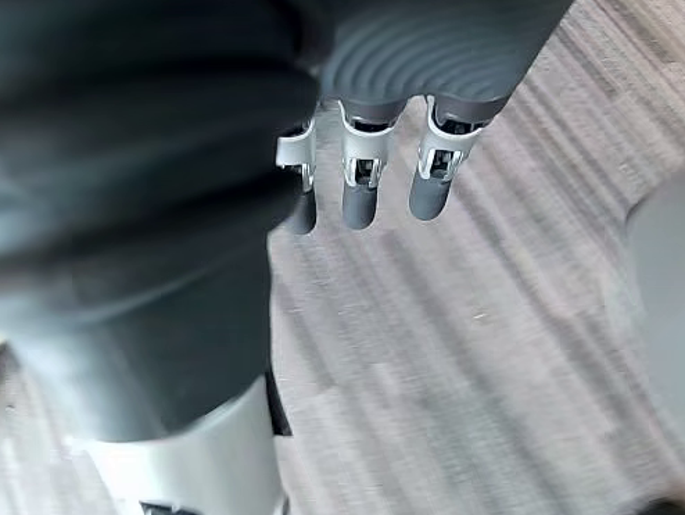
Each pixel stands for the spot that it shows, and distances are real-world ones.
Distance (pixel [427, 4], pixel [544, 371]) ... 56.7 cm.
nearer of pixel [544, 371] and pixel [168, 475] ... Pixel [168, 475].
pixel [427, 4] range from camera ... 6.6 cm.
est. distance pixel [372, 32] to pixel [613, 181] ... 56.5 cm.
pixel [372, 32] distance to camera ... 6.9 cm.
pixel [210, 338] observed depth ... 6.0 cm.
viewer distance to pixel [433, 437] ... 58.6 cm.
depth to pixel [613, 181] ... 52.6 cm.
